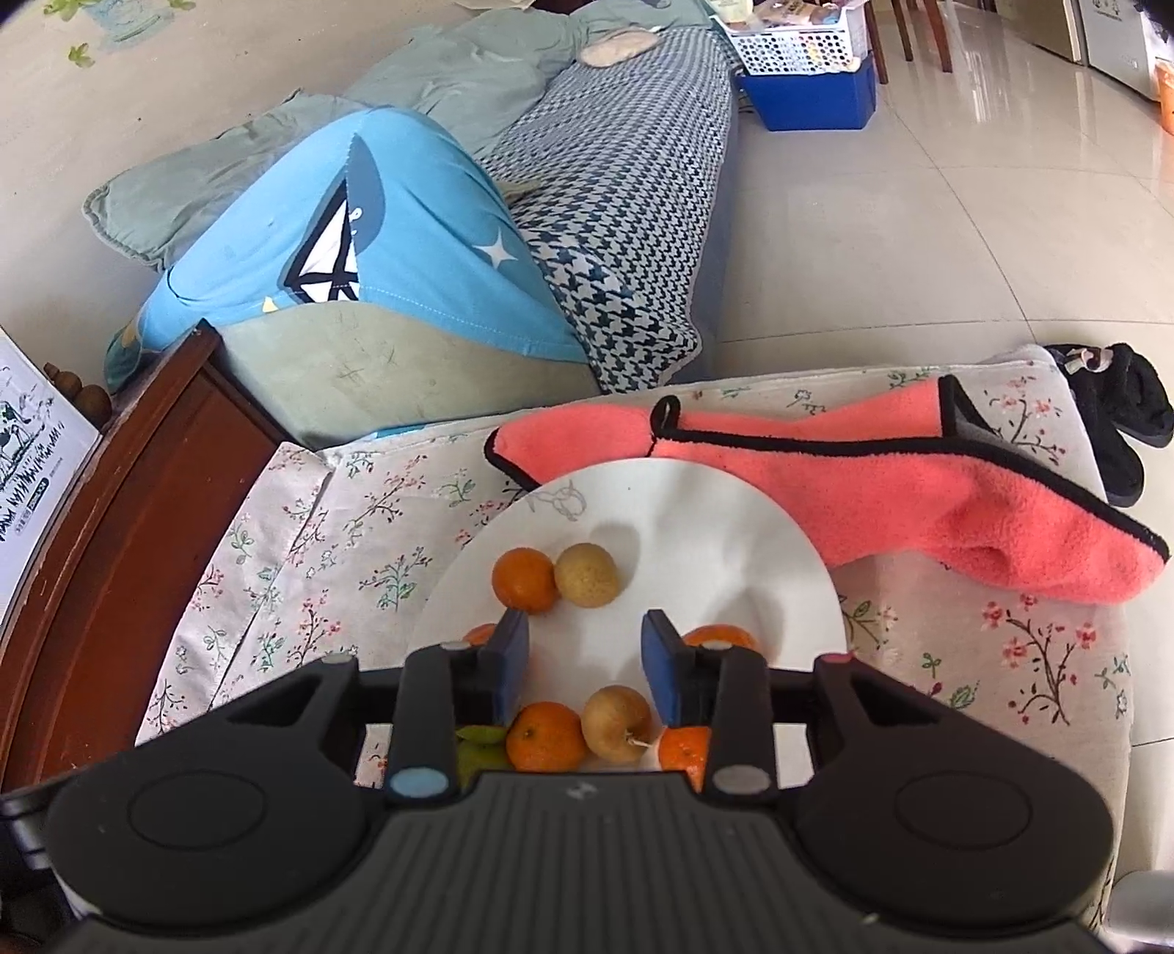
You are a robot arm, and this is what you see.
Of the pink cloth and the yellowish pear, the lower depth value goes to the pink cloth.
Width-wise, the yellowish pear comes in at 3 centimeters.
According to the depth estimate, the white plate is 23 centimeters from the camera.
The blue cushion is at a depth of 28 centimeters.
